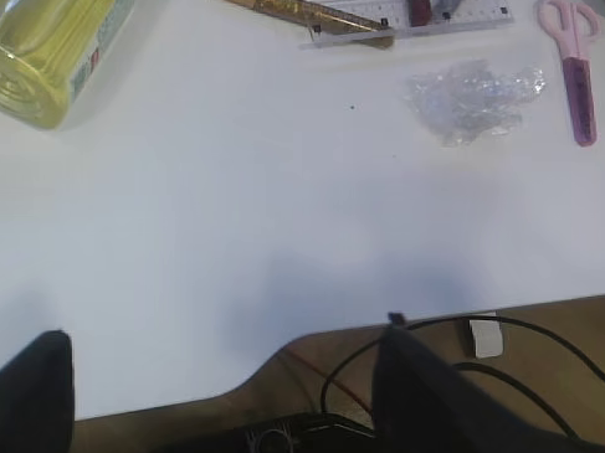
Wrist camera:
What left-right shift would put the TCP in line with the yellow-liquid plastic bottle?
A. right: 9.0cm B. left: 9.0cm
B.
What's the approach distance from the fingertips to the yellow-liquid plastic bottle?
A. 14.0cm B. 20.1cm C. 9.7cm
B.
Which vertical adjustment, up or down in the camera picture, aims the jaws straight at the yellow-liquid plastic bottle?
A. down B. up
B.
